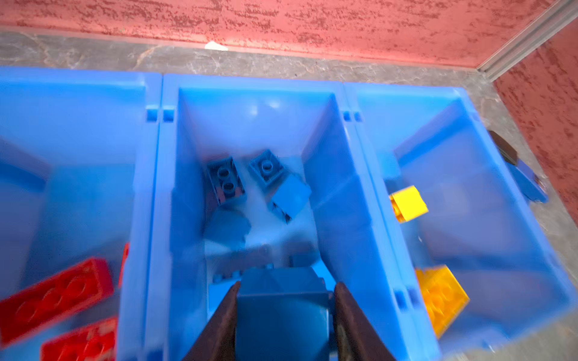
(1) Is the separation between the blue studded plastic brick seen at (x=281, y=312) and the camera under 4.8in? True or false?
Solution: true
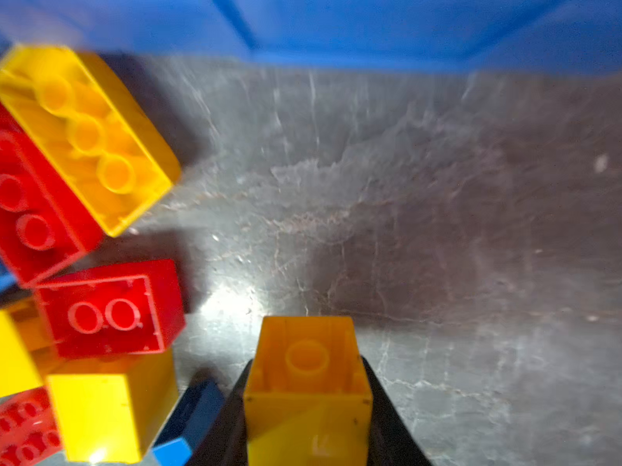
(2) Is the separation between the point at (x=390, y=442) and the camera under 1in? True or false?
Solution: false
